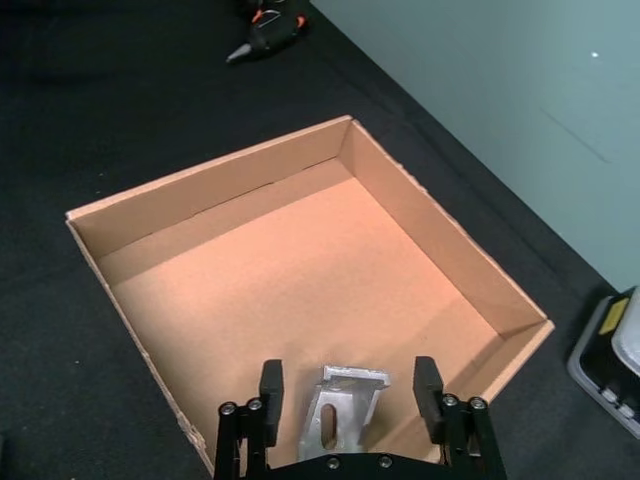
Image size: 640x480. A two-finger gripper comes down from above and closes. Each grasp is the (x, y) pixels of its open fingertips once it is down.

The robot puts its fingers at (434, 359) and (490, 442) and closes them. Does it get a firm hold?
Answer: Yes

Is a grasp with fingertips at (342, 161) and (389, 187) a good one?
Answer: No

